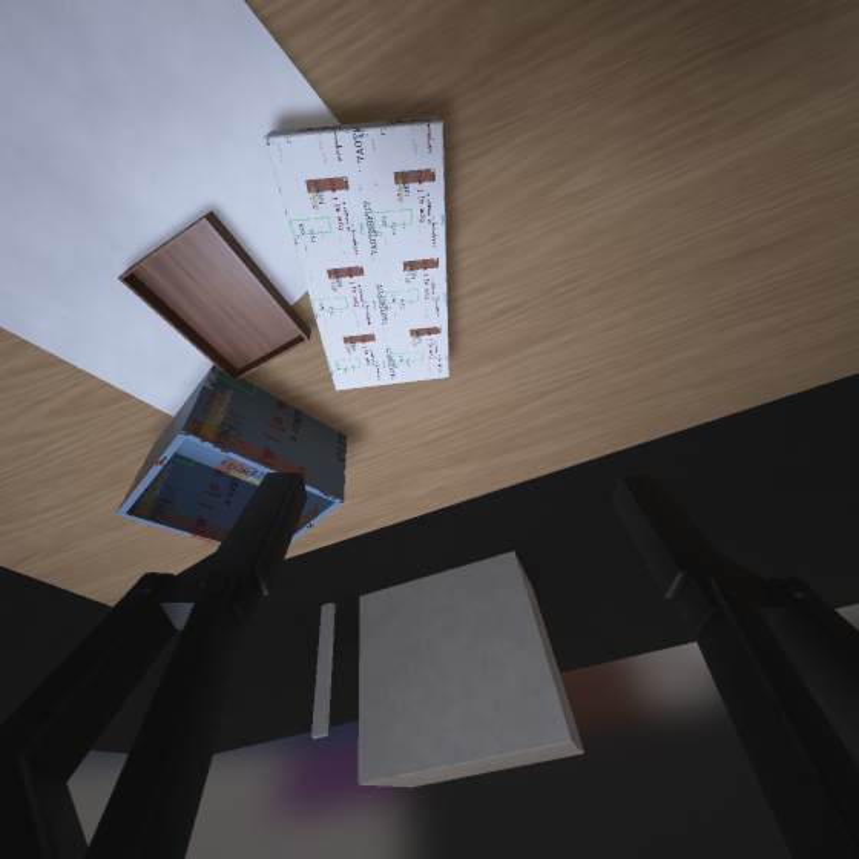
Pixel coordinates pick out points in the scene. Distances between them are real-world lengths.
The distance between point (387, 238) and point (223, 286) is 12.6cm.
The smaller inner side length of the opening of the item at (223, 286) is 7.2cm.
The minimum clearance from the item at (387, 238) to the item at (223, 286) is 1.1cm.
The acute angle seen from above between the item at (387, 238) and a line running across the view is 87 deg.
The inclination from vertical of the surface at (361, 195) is 90 deg.
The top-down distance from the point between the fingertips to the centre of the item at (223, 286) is 14.0cm.
